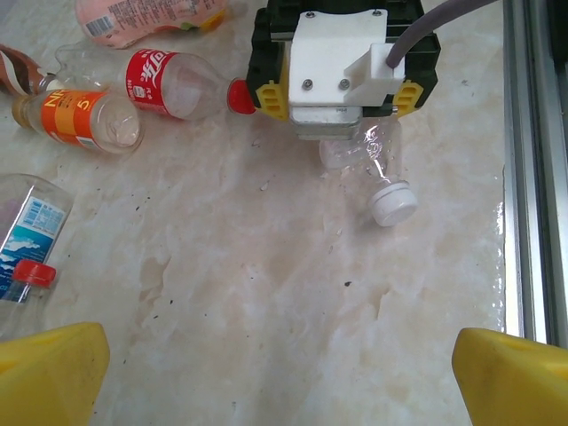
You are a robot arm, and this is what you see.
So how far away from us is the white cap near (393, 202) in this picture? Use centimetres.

Maybe 23.8 centimetres.

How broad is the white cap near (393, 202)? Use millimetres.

It measures about 31 millimetres.

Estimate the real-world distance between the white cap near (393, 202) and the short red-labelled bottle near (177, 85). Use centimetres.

Roughly 23.3 centimetres in a straight line.

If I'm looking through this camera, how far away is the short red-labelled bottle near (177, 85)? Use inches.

That's 13.3 inches.

